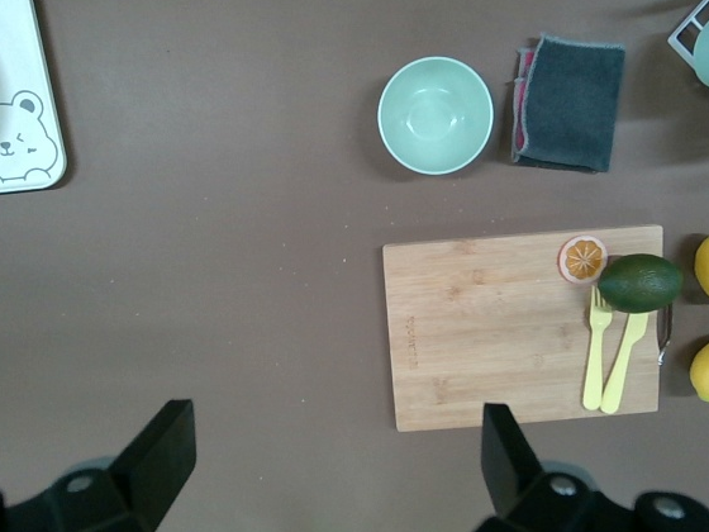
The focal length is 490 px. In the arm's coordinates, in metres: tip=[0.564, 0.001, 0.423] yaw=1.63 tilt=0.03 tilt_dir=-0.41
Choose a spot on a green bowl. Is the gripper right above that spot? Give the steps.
Green bowl: pixel (436, 108)
Going straight down, the gripper lands at: (367, 235)
Offset right in the image ≈ 0.079 m
Offset up in the image ≈ 0.144 m
Image right, in the arm's axes = (cos(yaw), sin(yaw)) = (cos(1.63), sin(1.63)) = (-0.059, 0.998)
Image up, in the arm's axes = (-sin(yaw), cos(yaw)) = (-0.998, -0.059)
Move = offset right × image right + offset up × image up = 0.079 × (-0.059, 0.998) + 0.144 × (-0.998, -0.059) = (-0.148, 0.070) m
New position = tip + move = (0.564, 0.001) + (-0.148, 0.070) = (0.416, 0.071) m
Length of the move = √((-0.148)² + 0.070²) = 0.164 m
Lined up (within 0.02 m)? 0.164 ≥ 0.02, so no
